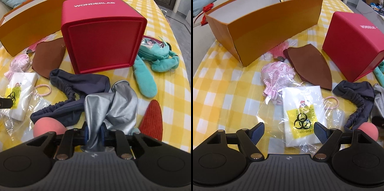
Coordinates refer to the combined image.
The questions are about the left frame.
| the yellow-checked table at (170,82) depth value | 19.1 centimetres |
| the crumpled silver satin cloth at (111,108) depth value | 14.8 centimetres |
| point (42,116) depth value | 14.1 centimetres |
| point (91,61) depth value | 17.8 centimetres |
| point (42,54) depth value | 22.5 centimetres |
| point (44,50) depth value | 23.0 centimetres |
